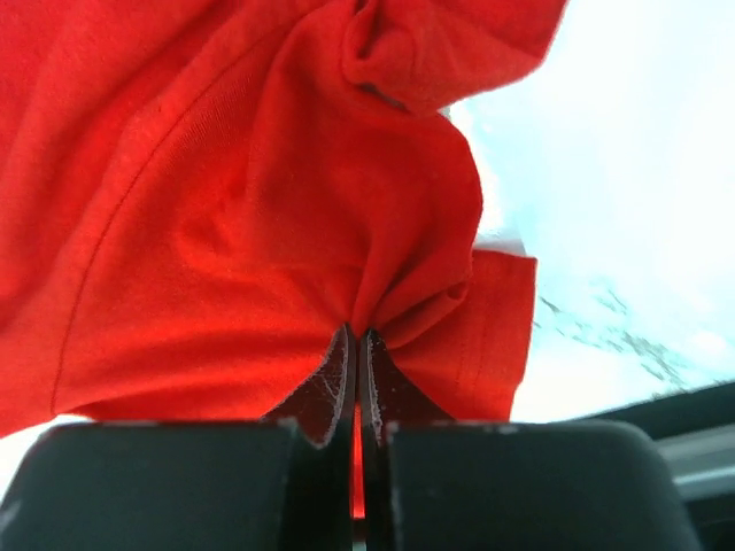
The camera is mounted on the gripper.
Give me the range from the camera to the surface at (608, 403). -> 15.8 cm
Measure the straight-line distance from the surface at (656, 394) to the surface at (509, 336). -> 5.9 cm
Kindly provide the distance between the surface at (608, 403) and the surface at (377, 347). -> 9.4 cm
Can you measure the surface at (505, 210) to the surface at (106, 210)? -> 12.3 cm
Which one is deeper in the image, the surface at (385, 149) or the surface at (656, 394)? -> the surface at (656, 394)
In terms of distance from the camera, does the surface at (377, 347) exceed the surface at (509, 336)? -> no
How far is the surface at (106, 210) from me, looking through this camera? -> 13.8 cm
